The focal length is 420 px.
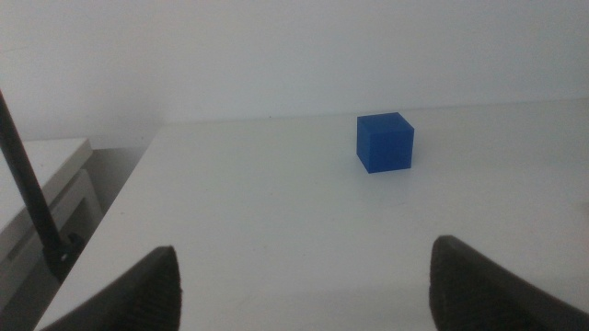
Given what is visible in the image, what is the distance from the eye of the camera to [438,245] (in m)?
0.112

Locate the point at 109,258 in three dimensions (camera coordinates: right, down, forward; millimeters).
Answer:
(-166, 84, 377)

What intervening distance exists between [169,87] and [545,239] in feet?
1.616

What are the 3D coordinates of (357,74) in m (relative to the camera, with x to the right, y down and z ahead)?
(0.090, -0.129, 0.592)

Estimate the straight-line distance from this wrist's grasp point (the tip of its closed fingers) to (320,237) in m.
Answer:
0.268

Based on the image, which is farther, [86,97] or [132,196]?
[86,97]

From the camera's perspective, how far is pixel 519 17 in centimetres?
56.1

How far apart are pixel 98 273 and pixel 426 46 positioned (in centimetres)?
48.4

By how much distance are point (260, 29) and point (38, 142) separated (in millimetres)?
372

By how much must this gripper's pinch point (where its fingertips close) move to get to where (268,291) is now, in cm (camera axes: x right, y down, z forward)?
(-2.4, 6.9, 21.0)

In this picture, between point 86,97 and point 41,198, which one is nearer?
point 41,198

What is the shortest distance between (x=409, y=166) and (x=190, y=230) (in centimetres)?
25.5

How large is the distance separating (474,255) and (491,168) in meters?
0.407

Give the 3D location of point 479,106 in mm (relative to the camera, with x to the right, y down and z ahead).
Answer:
(275, -88, 623)

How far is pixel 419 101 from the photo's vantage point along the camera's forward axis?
0.615 meters

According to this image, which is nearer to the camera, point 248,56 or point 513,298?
point 513,298

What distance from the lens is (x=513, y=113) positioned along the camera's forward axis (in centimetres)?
59.5

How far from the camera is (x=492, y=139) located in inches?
20.86

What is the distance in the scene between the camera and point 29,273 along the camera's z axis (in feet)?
1.550

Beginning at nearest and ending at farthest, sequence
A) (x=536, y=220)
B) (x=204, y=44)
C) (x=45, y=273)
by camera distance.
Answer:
(x=536, y=220) < (x=45, y=273) < (x=204, y=44)

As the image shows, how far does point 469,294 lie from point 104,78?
1.978ft

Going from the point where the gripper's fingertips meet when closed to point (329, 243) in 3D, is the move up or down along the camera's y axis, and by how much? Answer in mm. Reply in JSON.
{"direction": "down", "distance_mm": 39}

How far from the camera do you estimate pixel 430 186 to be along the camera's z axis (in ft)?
1.465

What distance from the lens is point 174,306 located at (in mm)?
113

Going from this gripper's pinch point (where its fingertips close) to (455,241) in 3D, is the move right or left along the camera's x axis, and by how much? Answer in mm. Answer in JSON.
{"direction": "right", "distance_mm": 38}

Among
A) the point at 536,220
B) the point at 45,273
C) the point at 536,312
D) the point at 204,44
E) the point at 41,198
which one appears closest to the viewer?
the point at 536,312

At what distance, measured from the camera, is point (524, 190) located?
42.7 centimetres
